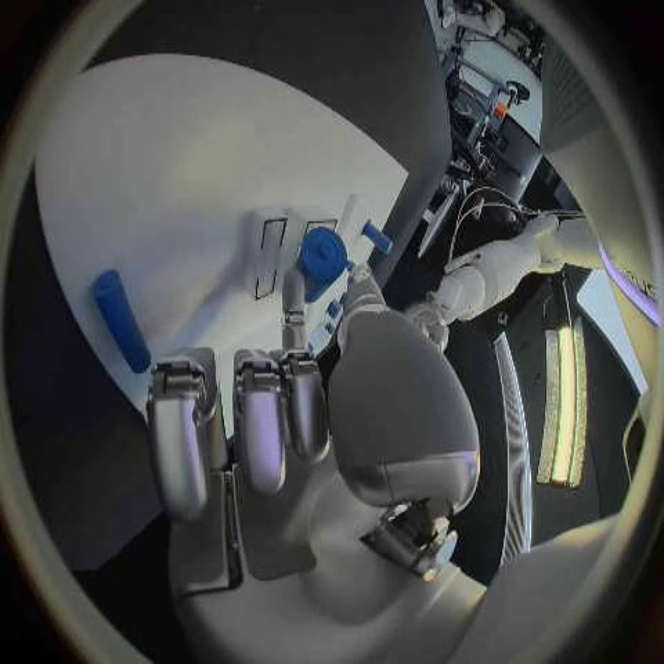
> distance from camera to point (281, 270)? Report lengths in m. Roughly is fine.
0.14 m.
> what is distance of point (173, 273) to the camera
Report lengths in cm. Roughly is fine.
8 cm.
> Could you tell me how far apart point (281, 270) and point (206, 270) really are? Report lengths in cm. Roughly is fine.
6 cm.
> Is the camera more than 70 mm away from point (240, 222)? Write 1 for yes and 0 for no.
1
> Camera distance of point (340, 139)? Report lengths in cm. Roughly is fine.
12 cm.
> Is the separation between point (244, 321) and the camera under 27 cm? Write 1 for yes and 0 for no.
1
